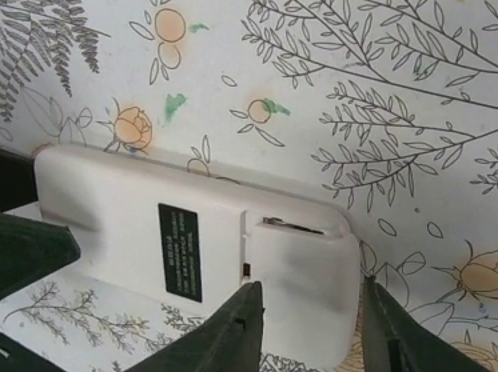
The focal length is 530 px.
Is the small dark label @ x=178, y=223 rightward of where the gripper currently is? No.
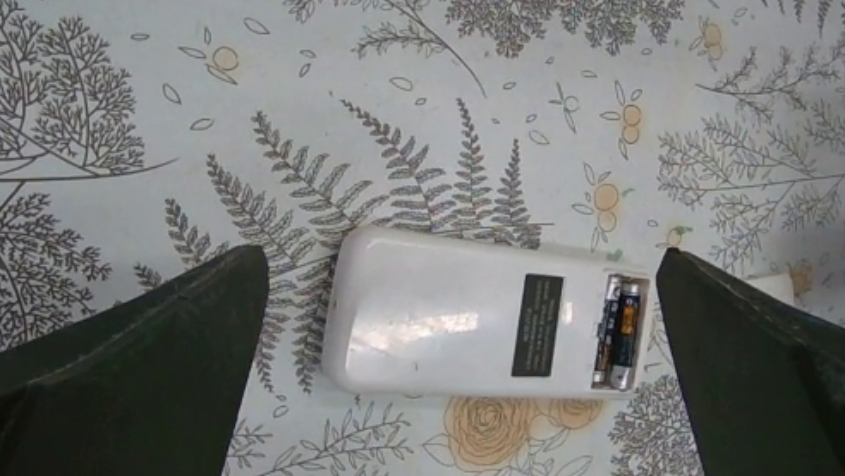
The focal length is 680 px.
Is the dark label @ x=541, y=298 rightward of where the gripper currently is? Yes.
